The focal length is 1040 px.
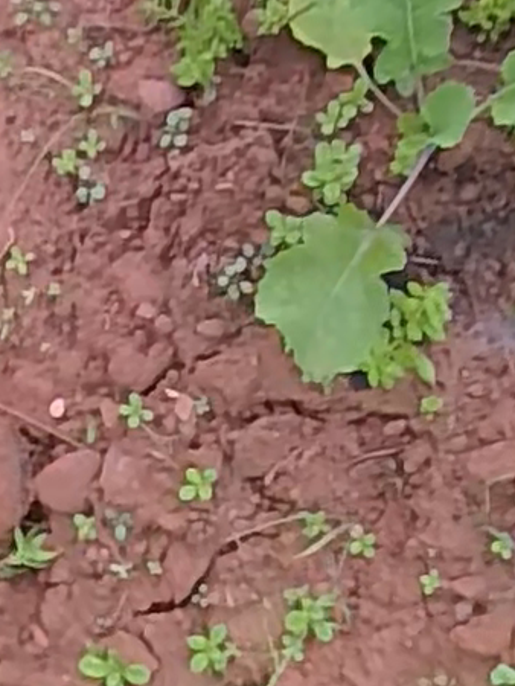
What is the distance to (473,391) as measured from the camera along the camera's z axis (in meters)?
0.529

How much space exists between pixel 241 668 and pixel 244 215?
23.8 cm

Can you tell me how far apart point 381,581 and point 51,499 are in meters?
0.188

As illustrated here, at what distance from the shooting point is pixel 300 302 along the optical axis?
499 millimetres

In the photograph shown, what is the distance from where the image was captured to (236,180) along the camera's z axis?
0.540 meters

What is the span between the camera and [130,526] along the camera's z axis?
1.849 ft

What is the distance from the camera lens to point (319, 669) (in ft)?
1.742

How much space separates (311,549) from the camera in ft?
1.782

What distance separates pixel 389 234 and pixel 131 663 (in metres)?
0.261

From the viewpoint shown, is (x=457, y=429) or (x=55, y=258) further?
(x=55, y=258)

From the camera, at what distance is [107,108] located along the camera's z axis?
1.997ft

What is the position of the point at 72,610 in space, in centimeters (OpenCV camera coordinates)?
(-10.2, 14.7, 56.6)

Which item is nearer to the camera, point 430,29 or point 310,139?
point 430,29

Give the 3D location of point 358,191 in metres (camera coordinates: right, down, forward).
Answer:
(0.053, -0.078, 0.550)

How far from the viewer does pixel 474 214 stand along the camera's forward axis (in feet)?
1.809

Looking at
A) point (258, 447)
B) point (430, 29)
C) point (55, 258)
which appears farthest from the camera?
point (55, 258)

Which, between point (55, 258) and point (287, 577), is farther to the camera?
point (55, 258)

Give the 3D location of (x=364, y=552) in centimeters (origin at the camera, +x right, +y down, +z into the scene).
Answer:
(5.7, 11.0, 54.3)

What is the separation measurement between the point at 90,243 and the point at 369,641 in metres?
0.276

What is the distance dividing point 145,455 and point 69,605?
94mm

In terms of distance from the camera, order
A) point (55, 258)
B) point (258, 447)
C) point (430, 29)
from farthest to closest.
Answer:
point (55, 258), point (258, 447), point (430, 29)

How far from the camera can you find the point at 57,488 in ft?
1.885

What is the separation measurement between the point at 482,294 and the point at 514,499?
0.111 m
